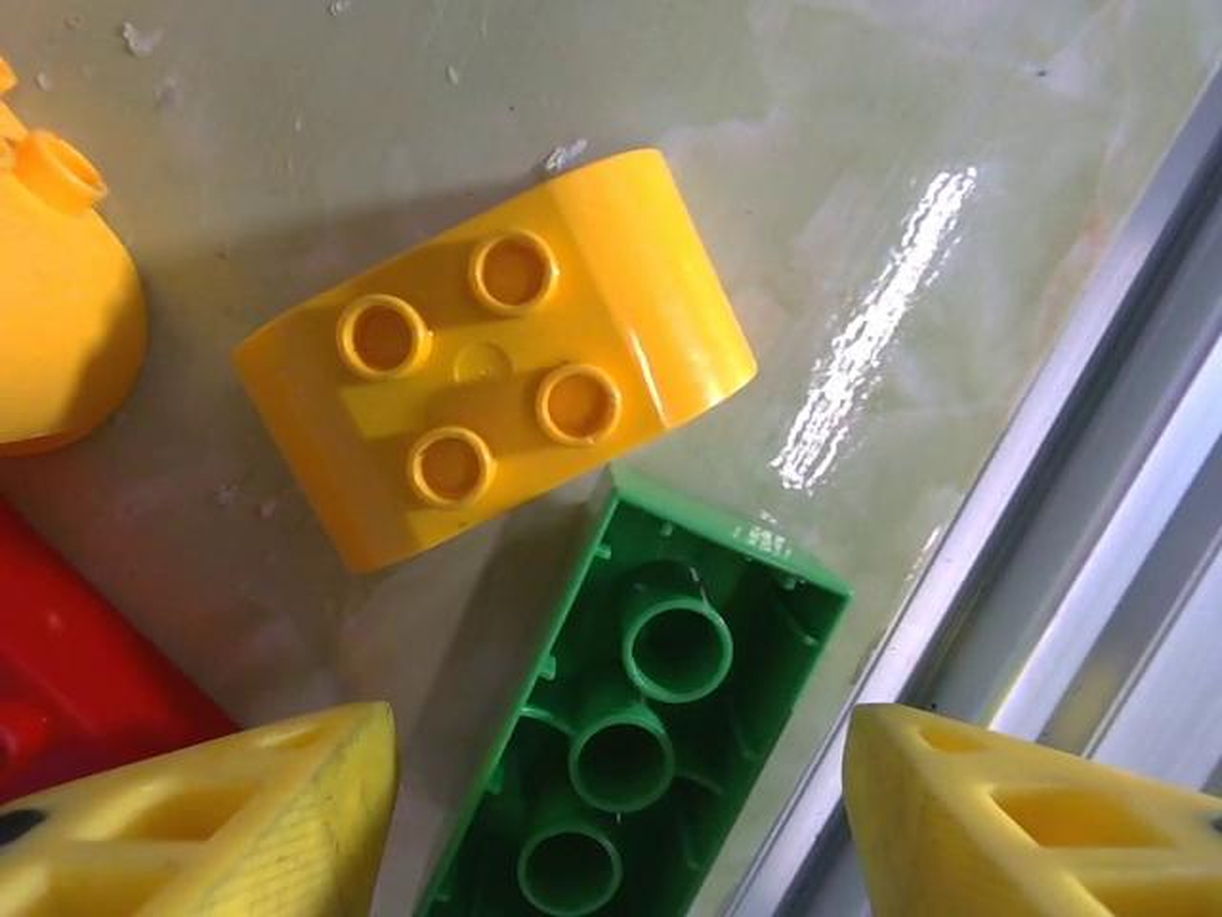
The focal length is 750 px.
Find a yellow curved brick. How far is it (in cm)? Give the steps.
Position in the image: (497, 354)
Endpoints: (290, 465), (706, 256)
Size in the image = √((706 - 290)² + (465 - 256)²) = 466 px
Real size ≈ 5.7 cm
Depth = focal length × real size / size in the image = 750 × 5.7 / 466 = 9.2 cm
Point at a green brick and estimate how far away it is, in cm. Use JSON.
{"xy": [640, 736], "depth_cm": 10.3}
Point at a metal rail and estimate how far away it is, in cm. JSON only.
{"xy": [1129, 537], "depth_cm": 11.5}
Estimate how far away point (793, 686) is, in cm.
9.7
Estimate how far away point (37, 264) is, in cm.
8.0
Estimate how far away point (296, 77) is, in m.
0.098
